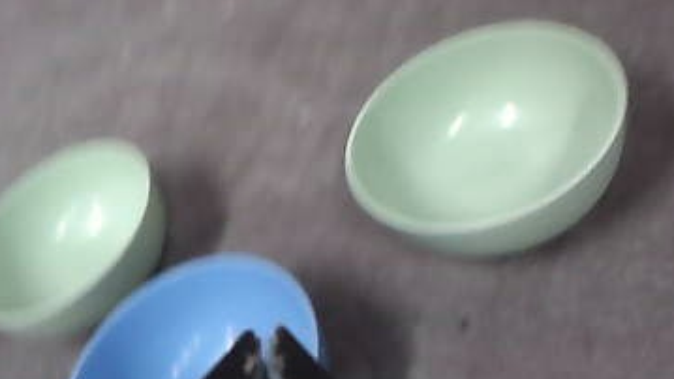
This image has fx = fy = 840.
In an unaltered print of this photo, which half, left or right, should you tell a friend to check for the green bowl @ <483, 149>?
(A) left (B) right
Answer: B
For the quickest grab of the green bowl @ <483, 149>, should the gripper parked at the right or left edge of the picture be used?
(A) left (B) right
Answer: B
